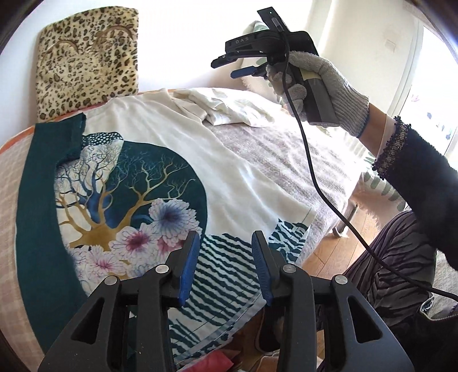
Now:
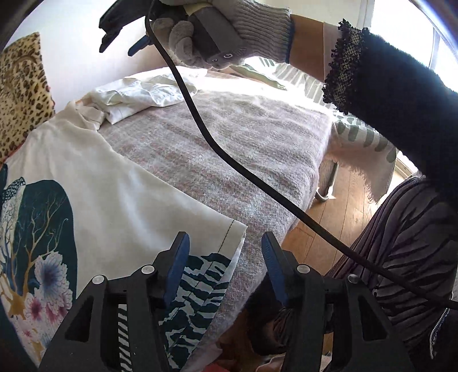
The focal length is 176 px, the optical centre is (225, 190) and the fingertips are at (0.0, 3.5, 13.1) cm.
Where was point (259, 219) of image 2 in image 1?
[318, 213]
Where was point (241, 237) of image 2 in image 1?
[313, 218]
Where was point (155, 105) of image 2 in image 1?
[247, 123]
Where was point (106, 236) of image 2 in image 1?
[233, 199]
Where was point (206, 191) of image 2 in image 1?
[291, 191]
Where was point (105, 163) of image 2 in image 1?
[220, 153]
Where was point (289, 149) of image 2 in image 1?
[334, 182]
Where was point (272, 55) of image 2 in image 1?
[351, 131]
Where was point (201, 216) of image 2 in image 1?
[295, 202]
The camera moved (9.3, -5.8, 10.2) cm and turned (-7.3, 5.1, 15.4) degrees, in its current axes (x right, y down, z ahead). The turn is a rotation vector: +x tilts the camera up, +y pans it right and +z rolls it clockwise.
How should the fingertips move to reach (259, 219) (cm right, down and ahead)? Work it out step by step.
Same point in image 1: (318, 213)
Lens distortion: significant, but it mostly cancels in the depth
Corrected for the turn = (318, 213) rotated by (7.3, -5.1, -15.4) degrees = (299, 168)
Disparity in y = 168 - 219 = -51 px
Pixels from centre = 168 - 190 = -22 px
Depth = (focal length × move down - pixels from centre × move ahead) / disparity = (176 × (-5.8) - (-22) × 10.2) / (-51) = (-1020.8 - (-224.4)) / (-51) = -796.4 / (-51) = 15.6 cm
Right of the camera = (x - centre x) × depth / focal length = (259 - 225) × 15.6 / 176 = 3.0 cm
Down from the camera = (y - centre y) × depth / focal length = (219 - 190) × 15.6 / 176 = 2.6 cm
From the fingertips = (right, down, depth) - fingertips = (3.0, 2.6, 15.6) - (0.0, 3.5, 13.1) = (3.0, -0.9, 2.5) cm
Would the fingertips close on that exact spot? no
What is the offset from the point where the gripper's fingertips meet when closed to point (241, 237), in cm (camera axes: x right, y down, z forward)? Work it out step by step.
Same point in image 1: (313, 218)
Lens distortion: significant, but it mostly cancels in the depth
Corrected for the turn = (313, 218) rotated by (7.3, -5.1, -15.4) degrees = (295, 174)
Disparity in y = 174 - 237 = -63 px
Pixels from centre = 174 - 190 = -16 px
Depth = (focal length × move down - pixels from centre × move ahead) / disparity = (176 × (-5.8) - (-16) × 10.2) / (-63) = (-1020.8 - (-163.2)) / (-63) = -857.6 / (-63) = 13.6 cm
Right of the camera = (x - centre x) × depth / focal length = (241 - 225) × 13.6 / 176 = 1.2 cm
Down from the camera = (y - centre y) × depth / focal length = (237 - 190) × 13.6 / 176 = 3.6 cm
From the fingertips = (right, down, depth) - fingertips = (1.2, 3.6, 13.6) - (0.0, 3.5, 13.1) = (1.2, 0.1, 0.5) cm
Would the fingertips close on that exact spot? yes
